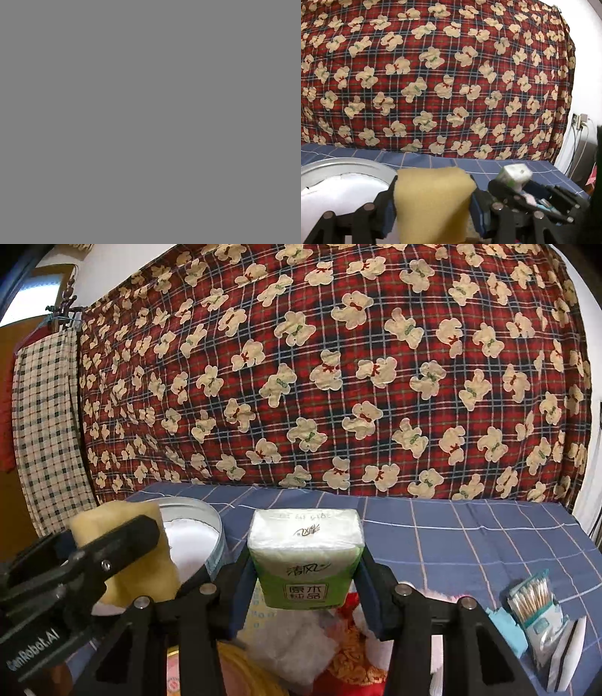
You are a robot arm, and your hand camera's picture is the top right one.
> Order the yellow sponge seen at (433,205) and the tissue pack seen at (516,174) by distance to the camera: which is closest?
the yellow sponge
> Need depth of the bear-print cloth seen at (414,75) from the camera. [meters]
0.414 m
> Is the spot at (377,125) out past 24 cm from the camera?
yes
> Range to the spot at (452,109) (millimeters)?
480 mm
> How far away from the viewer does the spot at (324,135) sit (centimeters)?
39.9 cm
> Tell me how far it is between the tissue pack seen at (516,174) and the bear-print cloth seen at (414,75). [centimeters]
38.3 cm
